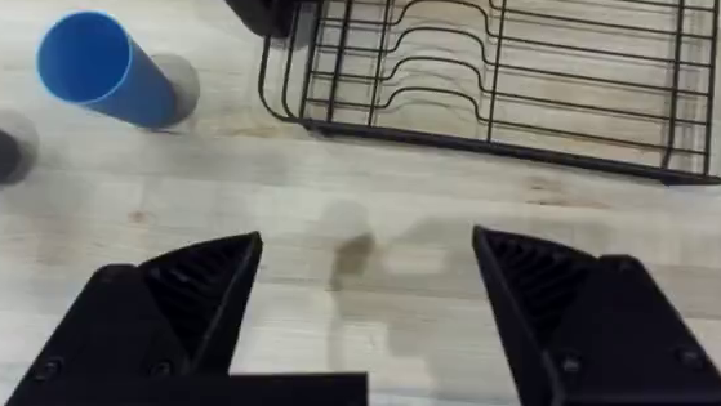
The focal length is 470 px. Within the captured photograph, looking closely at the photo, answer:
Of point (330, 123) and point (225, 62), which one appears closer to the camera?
point (330, 123)

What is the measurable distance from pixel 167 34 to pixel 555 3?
38.5 cm

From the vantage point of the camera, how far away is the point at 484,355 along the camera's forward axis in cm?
41.9

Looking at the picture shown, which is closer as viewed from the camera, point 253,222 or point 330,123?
point 330,123

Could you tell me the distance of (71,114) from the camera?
468 millimetres

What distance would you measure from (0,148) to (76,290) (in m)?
0.148

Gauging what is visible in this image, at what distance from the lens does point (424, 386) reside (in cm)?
41.9

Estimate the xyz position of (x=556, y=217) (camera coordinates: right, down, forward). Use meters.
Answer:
(0.179, 0.013, 0.431)

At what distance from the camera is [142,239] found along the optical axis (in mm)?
448

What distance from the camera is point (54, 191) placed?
0.459 m

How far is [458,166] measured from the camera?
0.441 metres

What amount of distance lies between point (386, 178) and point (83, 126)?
0.304m

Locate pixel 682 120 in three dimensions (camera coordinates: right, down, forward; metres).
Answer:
(0.296, -0.076, 0.431)

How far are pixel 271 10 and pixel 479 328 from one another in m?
0.324

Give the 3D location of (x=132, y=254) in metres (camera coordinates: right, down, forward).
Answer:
(-0.216, 0.049, 0.447)

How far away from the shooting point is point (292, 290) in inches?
17.13

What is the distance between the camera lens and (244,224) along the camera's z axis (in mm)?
445

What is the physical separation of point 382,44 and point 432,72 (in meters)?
0.056

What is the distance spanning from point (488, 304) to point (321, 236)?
0.534 feet

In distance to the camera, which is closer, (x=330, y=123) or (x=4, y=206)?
(x=330, y=123)

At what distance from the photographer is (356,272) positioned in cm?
43.4
